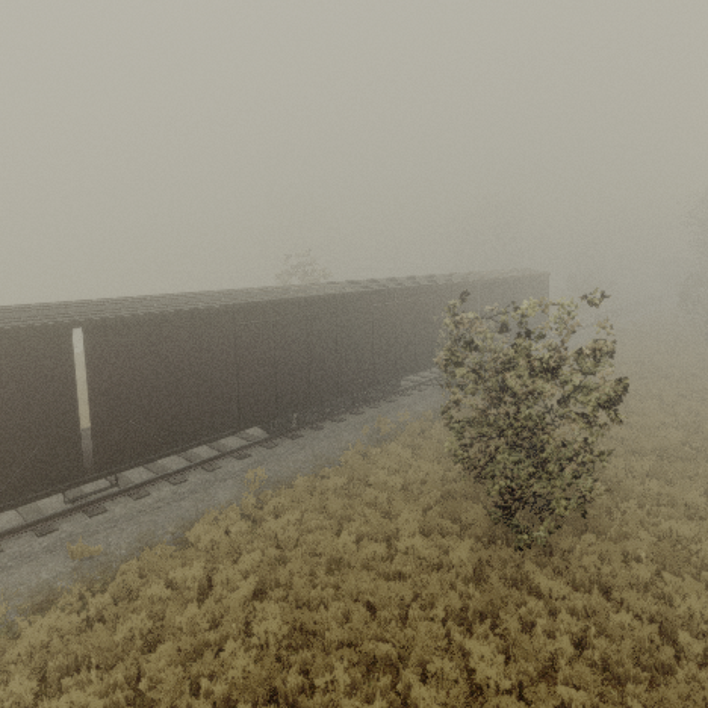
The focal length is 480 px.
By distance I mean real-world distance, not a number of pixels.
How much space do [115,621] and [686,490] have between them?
1376 centimetres

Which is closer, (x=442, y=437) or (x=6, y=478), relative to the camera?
(x=6, y=478)

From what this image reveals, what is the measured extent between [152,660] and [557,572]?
782 cm

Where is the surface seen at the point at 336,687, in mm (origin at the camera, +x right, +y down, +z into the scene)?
(-240, 4880, 7676)

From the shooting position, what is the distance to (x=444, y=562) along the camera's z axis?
34.9ft

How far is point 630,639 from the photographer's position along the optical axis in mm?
8243

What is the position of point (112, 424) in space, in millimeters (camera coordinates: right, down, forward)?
(-5548, 1566, 11547)

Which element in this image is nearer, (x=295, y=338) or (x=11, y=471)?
(x=11, y=471)

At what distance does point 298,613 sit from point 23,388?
276 inches

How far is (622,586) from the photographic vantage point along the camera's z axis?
9735 mm

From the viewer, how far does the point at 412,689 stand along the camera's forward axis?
7358mm

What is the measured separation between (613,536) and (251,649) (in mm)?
8381

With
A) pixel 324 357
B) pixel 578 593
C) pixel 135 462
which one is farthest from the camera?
pixel 324 357

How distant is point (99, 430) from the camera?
37.2 feet

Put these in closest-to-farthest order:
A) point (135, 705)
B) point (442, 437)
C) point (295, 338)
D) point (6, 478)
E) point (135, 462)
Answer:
1. point (135, 705)
2. point (6, 478)
3. point (135, 462)
4. point (295, 338)
5. point (442, 437)

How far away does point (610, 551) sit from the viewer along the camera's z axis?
10553 millimetres

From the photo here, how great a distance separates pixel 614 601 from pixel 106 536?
420 inches

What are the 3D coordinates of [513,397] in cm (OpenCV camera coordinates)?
(345, 89, 1044)

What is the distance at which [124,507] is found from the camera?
12.5 meters

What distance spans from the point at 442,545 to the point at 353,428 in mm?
6935

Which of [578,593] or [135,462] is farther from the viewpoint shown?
[135,462]

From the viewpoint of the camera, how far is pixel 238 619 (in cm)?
909
